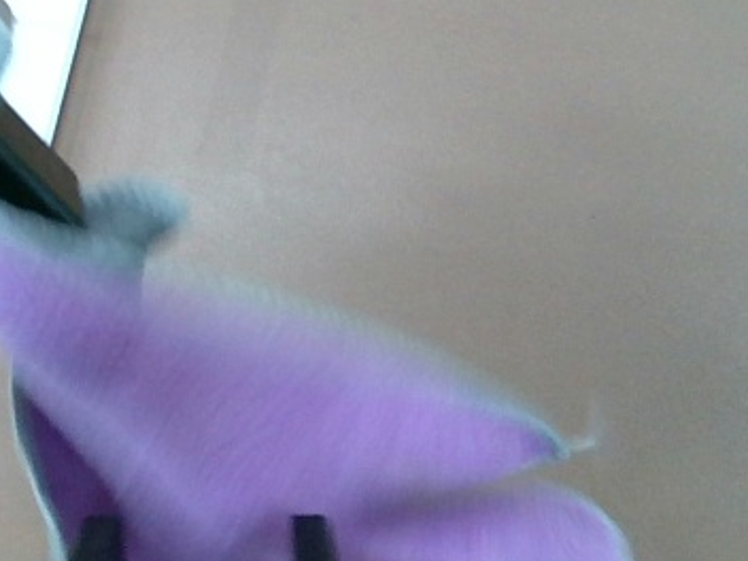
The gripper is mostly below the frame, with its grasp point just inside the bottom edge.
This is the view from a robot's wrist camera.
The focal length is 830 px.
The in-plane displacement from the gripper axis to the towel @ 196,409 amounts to 0.1 inches left and 0.8 inches up.
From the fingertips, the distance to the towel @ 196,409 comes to 1.4 inches.
